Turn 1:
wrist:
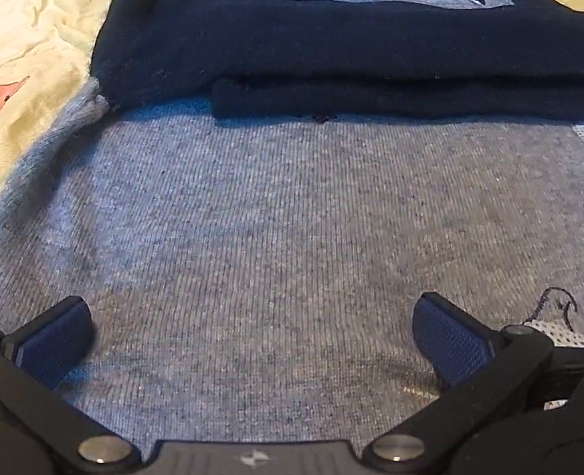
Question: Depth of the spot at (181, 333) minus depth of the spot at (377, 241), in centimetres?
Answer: -2.8 cm

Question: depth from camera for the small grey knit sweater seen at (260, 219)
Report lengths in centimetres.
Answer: 17.2 cm

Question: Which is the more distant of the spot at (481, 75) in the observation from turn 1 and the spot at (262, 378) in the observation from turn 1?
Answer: the spot at (481, 75) in the observation from turn 1

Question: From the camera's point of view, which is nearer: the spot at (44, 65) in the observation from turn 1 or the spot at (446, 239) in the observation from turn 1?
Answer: the spot at (446, 239) in the observation from turn 1

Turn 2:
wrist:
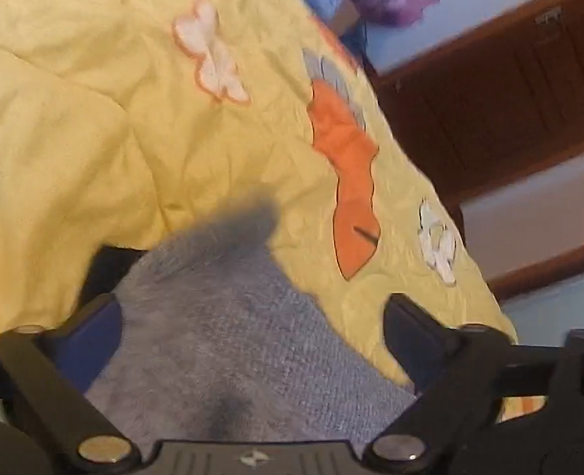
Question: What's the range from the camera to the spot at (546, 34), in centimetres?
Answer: 189.6 cm

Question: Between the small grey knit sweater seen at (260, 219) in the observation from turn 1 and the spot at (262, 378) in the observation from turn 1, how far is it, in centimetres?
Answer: 6.0 cm

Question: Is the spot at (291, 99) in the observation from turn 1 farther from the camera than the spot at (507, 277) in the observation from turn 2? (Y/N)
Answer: N

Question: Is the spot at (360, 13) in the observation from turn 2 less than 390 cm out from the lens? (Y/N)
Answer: Y

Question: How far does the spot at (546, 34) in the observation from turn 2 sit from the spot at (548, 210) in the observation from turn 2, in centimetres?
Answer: 88.3 cm

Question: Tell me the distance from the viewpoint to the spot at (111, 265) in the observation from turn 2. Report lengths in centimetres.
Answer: 18.0 cm

